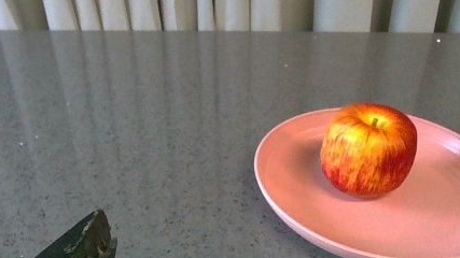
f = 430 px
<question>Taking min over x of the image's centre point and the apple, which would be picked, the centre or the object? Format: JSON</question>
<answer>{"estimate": "the centre"}</answer>
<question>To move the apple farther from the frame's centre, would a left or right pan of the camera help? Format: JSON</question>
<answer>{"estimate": "left"}</answer>
